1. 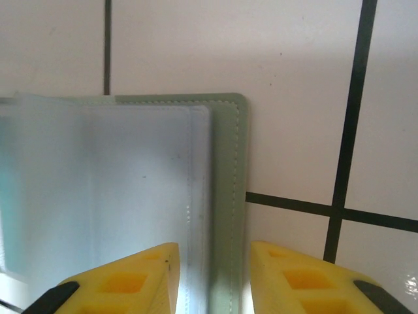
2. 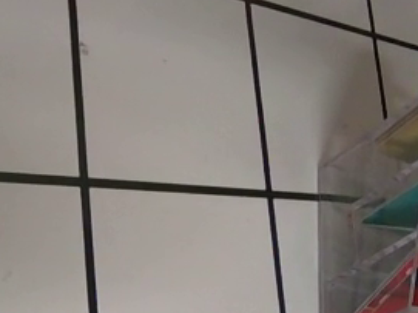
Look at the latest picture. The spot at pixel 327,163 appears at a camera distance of 32.8 centimeters.
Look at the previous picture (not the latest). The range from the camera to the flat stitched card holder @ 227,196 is 9.8 centimeters.
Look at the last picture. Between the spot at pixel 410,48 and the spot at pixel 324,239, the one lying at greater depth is the spot at pixel 410,48.
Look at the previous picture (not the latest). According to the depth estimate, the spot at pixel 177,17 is 9.9 centimeters from the camera.
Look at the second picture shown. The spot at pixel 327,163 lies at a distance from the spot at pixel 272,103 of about 4.4 centimeters.
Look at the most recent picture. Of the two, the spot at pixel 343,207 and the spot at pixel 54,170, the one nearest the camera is the spot at pixel 54,170.
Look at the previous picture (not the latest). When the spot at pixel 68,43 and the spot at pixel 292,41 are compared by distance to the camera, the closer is the spot at pixel 292,41.
